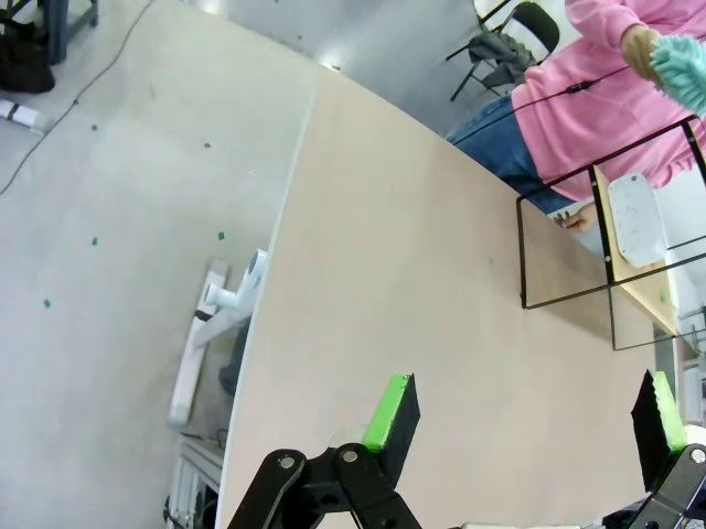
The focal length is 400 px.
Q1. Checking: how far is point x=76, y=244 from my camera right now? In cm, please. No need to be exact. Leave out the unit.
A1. 89

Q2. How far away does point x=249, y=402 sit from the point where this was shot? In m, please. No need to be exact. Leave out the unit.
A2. 0.34

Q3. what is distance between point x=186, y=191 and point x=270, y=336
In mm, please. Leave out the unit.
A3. 980

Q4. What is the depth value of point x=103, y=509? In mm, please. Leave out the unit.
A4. 741

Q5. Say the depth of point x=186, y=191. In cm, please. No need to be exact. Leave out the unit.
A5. 117

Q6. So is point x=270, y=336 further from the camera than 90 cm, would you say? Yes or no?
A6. No.

